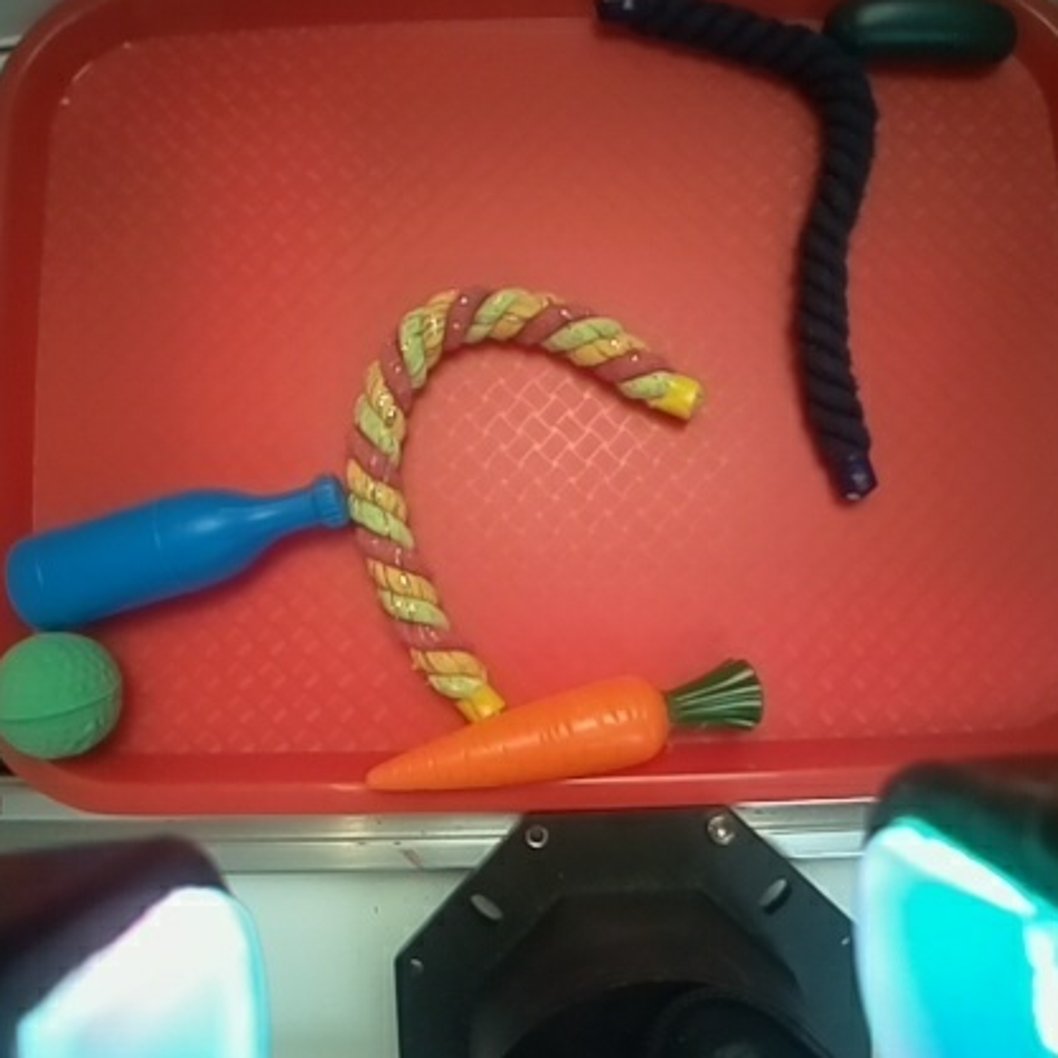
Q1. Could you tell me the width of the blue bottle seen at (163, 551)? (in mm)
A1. 30

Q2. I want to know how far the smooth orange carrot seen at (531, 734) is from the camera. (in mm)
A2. 257

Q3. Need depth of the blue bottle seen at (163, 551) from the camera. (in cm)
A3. 25.6

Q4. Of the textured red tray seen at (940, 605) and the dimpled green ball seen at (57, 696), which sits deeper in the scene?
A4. textured red tray

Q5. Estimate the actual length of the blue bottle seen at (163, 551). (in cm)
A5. 11.3

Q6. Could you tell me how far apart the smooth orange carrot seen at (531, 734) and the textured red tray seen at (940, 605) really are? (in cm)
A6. 15.0

